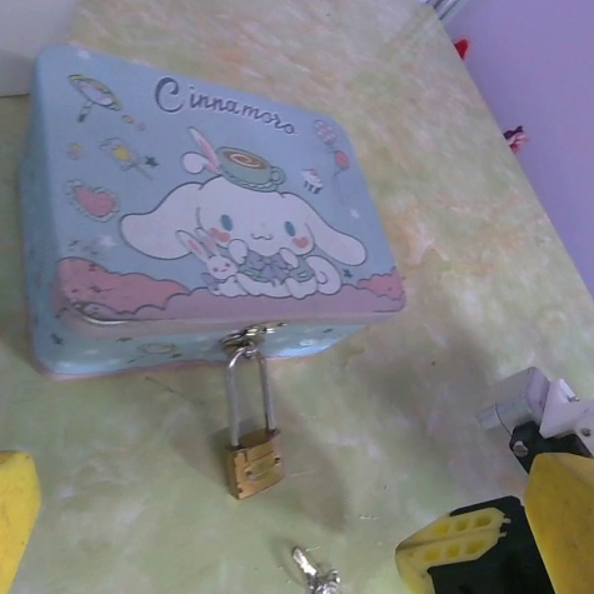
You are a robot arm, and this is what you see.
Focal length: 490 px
> how far is the pale blue cartoon tin at column 198, row 211 from the brass padlock at column 254, row 453 in real life
[millimetres] No need to be exact.
116 millimetres.
> What's the range from the camera to the pale blue cartoon tin in millimetres? No need to be exact.
210 millimetres.
